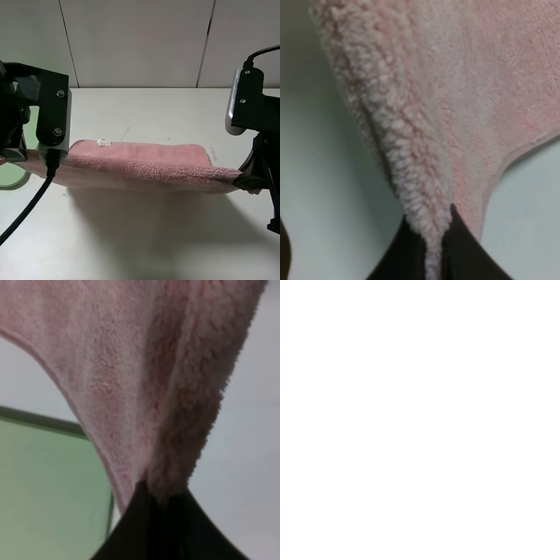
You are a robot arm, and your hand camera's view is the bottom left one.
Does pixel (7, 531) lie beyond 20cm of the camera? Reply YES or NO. YES
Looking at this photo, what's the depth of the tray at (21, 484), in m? about 0.403m
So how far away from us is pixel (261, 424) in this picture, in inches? about 12.3in
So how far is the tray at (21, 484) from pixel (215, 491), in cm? about 21.4cm
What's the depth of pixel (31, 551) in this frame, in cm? about 45.2cm
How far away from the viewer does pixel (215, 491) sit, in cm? about 35.7cm
